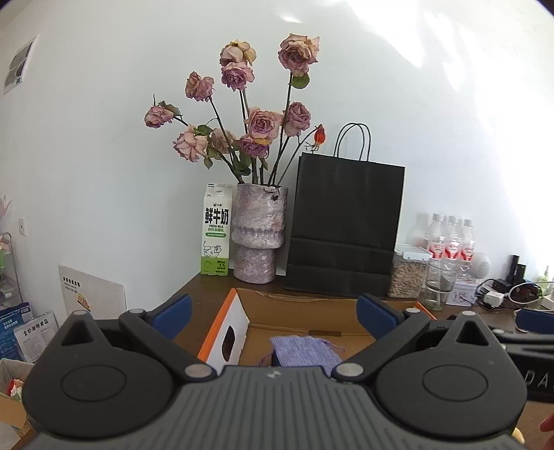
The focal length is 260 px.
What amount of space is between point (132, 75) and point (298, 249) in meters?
0.805

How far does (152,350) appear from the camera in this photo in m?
0.067

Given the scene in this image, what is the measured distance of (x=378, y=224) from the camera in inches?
22.45

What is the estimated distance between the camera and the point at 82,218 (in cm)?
79.4

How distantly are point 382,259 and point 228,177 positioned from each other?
1.515 ft

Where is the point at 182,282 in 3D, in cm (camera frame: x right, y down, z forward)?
(-29.3, 16.3, 77.7)

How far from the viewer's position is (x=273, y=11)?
597mm

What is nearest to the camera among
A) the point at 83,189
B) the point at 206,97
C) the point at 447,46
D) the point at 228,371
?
the point at 228,371

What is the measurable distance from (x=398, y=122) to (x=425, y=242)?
34.6cm

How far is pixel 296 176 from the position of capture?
0.668 meters

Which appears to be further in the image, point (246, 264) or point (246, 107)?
point (246, 264)

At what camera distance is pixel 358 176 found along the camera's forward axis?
1.885 feet

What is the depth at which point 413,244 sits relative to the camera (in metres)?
0.675

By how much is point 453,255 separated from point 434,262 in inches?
4.39

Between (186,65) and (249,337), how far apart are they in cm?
77.6

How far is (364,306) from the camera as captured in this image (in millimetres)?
127

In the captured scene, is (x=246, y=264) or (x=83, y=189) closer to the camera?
(x=246, y=264)

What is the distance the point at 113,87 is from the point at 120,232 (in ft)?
1.750

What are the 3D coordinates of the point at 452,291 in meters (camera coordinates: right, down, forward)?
(0.463, 0.157, 0.549)

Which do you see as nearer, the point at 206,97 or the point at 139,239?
the point at 206,97

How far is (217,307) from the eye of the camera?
494 mm

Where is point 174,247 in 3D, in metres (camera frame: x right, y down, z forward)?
(-0.311, 0.049, 0.761)

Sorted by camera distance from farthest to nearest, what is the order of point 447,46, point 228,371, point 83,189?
1. point 83,189
2. point 447,46
3. point 228,371
